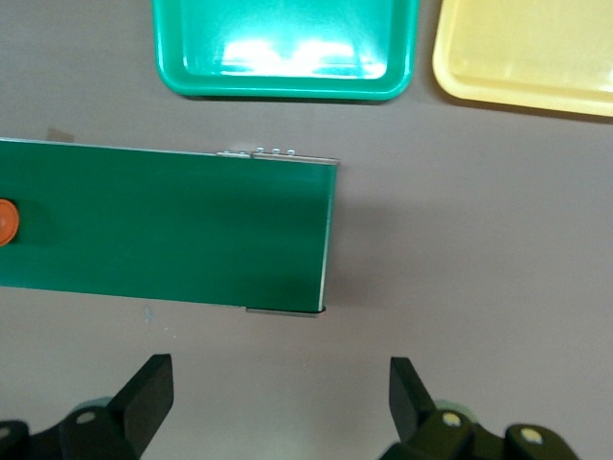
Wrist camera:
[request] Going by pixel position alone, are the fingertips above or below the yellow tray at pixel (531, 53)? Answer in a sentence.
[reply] The fingertips appear below the yellow tray at pixel (531, 53) in the picture.
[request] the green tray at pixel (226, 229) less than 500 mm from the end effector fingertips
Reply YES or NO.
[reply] YES
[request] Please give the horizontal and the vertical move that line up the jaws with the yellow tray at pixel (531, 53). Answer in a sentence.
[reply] Slide 238 mm to the right and 215 mm up.
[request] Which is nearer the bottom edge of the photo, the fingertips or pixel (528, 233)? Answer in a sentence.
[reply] The fingertips are closer to the bottom edge than pixel (528, 233).
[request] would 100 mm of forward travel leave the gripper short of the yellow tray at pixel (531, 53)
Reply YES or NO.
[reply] YES
